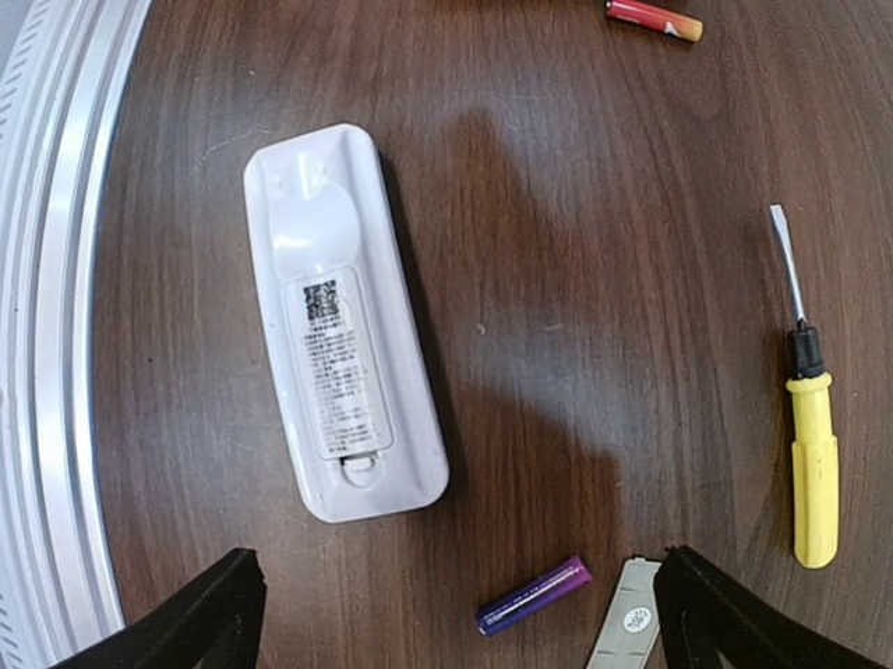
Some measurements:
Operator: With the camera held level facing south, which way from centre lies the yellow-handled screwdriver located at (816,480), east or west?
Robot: West.
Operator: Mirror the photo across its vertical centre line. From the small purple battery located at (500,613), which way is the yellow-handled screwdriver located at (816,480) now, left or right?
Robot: Left.
